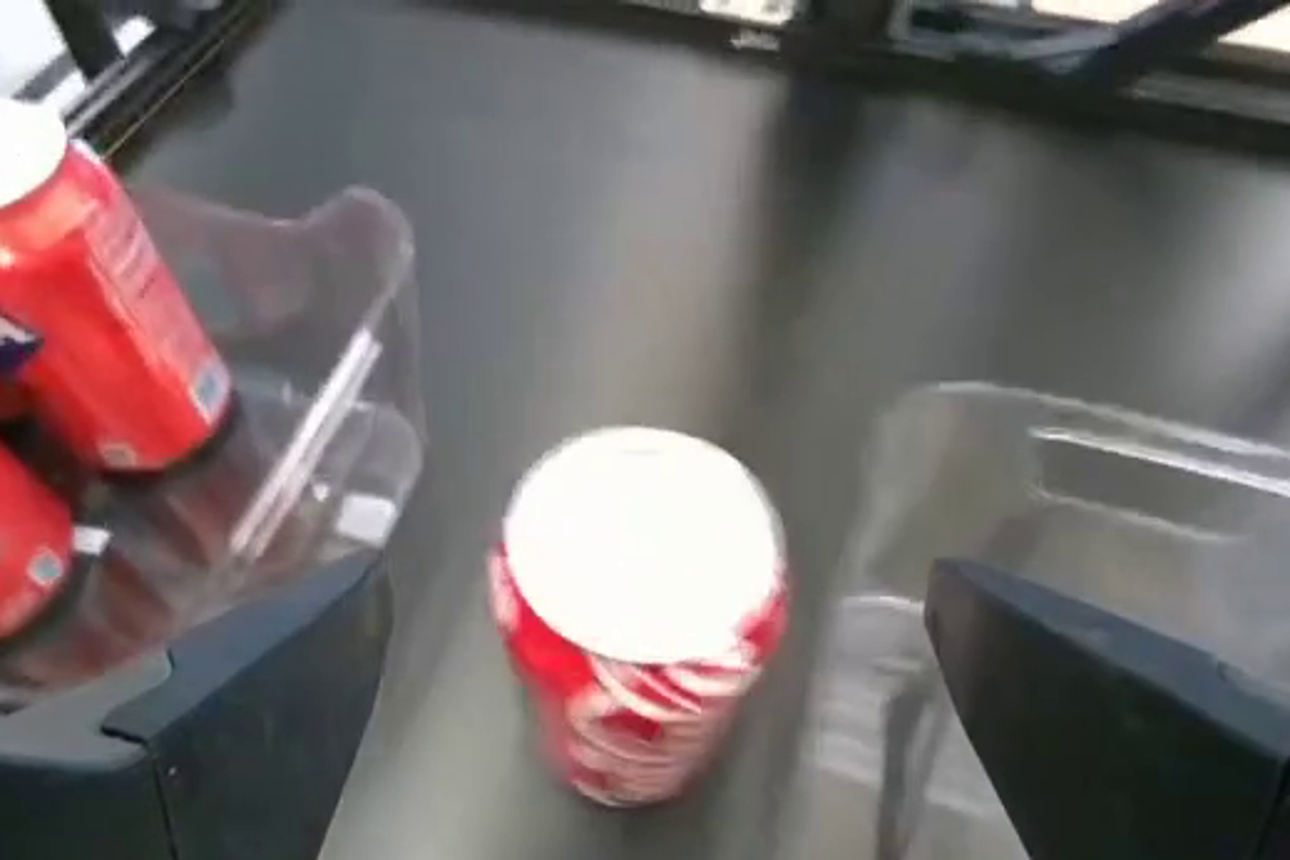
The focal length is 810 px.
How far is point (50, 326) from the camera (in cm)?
24.4
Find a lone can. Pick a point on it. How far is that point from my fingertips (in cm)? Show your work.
Where the fingertips would meet: pixel (664, 596), depth ~ 11.0 cm
Lone can: pixel (642, 610), depth ~ 16.2 cm
Forward = object depth - fingertip depth = 16.2 - 11.0 = 5.2 cm
Right of the fingertips ~ 0.1 cm
Down from the fingertips ~ 1.2 cm
Straight-line distance = sqrt(forward**2 + right**2 + down**2) = sqrt(5.2**2 + 0.1**2 + 1.2**2) = 5.3 cm
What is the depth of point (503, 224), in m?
0.41
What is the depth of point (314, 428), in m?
0.20
